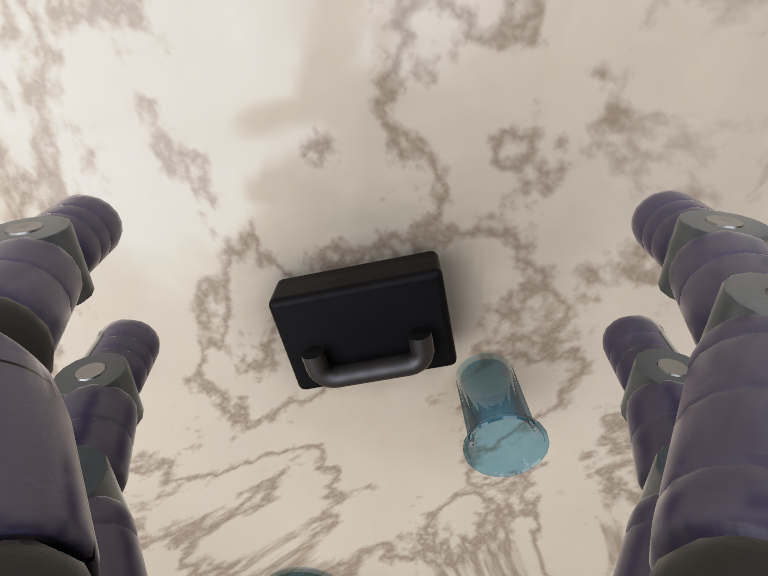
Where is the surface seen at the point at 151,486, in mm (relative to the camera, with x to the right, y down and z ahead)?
(-169, 145, 338)

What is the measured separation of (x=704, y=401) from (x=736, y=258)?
47 millimetres

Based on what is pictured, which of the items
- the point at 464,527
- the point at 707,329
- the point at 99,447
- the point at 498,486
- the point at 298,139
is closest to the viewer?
the point at 707,329

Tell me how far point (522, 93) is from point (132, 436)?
204 mm

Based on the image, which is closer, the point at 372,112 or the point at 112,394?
the point at 112,394

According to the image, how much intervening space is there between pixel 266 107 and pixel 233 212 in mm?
56

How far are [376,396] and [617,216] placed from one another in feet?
0.573

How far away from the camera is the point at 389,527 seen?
1.182 ft

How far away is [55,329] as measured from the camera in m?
0.093

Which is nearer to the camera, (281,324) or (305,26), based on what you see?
(305,26)

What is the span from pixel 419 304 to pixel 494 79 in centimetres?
11.0

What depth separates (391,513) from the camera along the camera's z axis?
1.156 ft

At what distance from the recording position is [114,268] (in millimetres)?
254

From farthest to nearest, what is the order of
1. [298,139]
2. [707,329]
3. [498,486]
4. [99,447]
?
[498,486] → [298,139] → [99,447] → [707,329]

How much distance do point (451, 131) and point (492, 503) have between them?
27.2 cm

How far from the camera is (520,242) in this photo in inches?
9.74

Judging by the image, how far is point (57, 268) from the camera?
103 millimetres

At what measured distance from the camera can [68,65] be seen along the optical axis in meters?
0.207

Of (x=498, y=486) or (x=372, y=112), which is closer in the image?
(x=372, y=112)

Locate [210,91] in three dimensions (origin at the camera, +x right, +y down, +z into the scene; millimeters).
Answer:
(-79, -90, 212)

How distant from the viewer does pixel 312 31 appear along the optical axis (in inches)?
7.90

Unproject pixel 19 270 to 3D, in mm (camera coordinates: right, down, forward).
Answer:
(-73, -4, 93)

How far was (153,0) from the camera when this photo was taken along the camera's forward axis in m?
0.195
